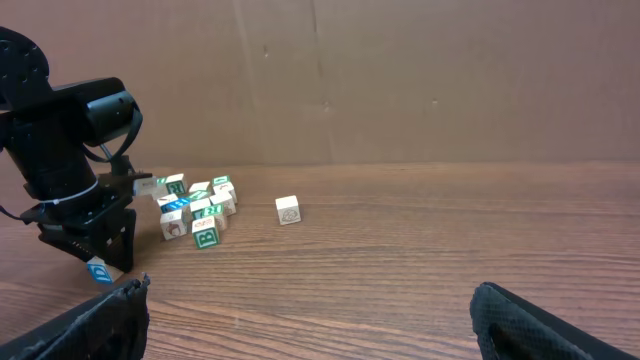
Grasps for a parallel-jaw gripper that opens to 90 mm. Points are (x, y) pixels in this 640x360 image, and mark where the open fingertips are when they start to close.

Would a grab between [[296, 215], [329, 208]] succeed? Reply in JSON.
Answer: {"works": false, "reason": "finger_hits_object"}

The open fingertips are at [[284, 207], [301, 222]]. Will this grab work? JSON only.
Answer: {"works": true}

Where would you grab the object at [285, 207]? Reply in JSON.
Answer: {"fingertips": [[272, 219], [305, 212]]}

